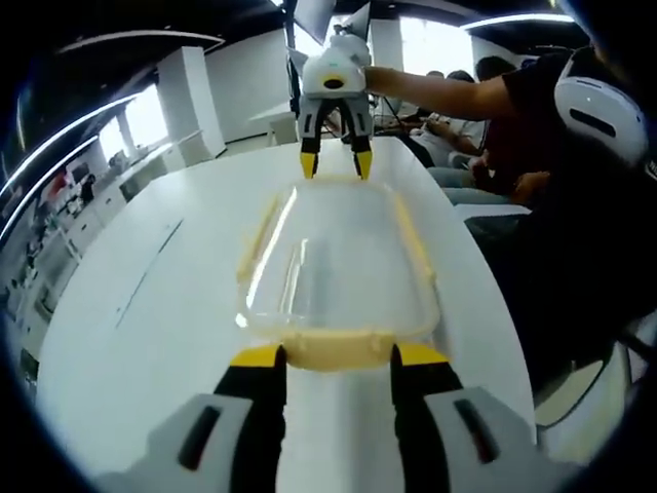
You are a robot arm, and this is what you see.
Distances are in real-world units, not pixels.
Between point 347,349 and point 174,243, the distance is 41.9 cm.
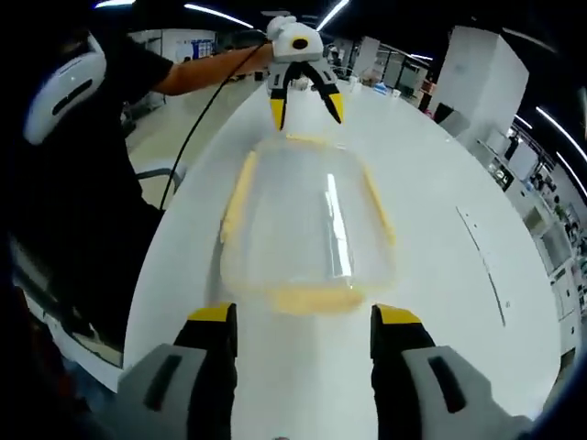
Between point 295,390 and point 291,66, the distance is 40.7 cm.
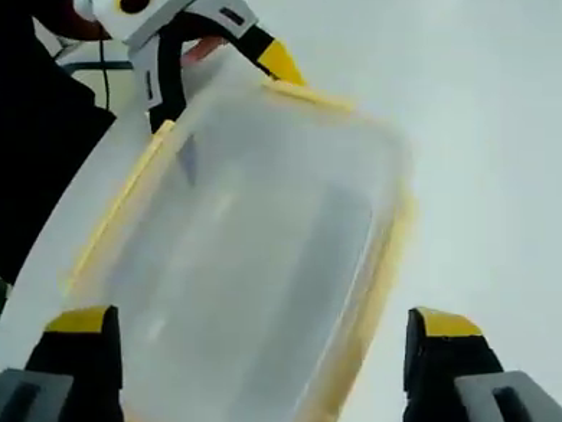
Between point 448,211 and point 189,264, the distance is 20.6 cm.
